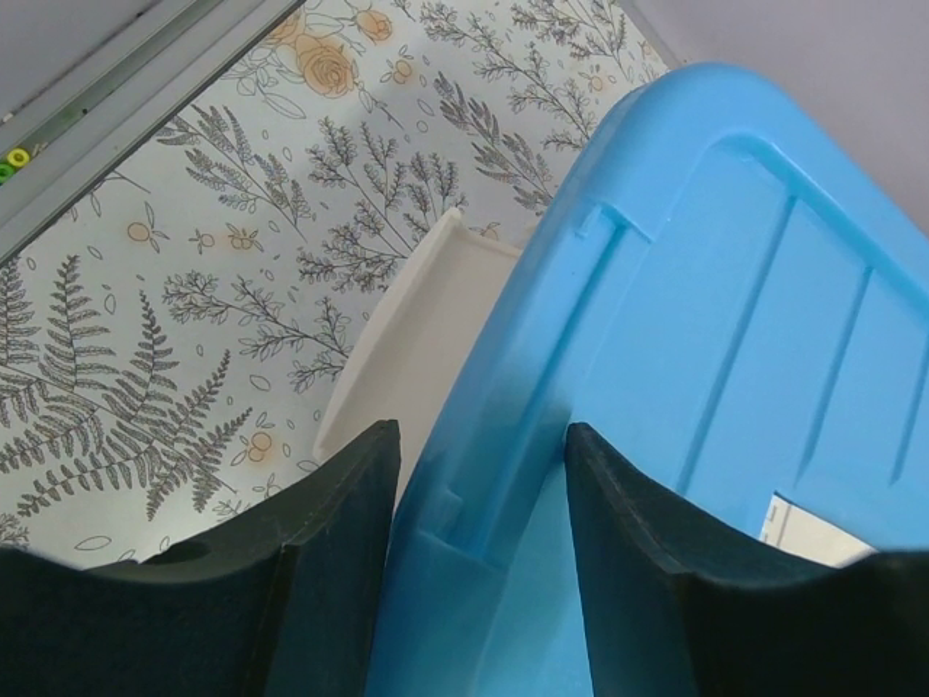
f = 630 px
For the fingers to line up with the blue lid, the hand should shift 3 inches right.
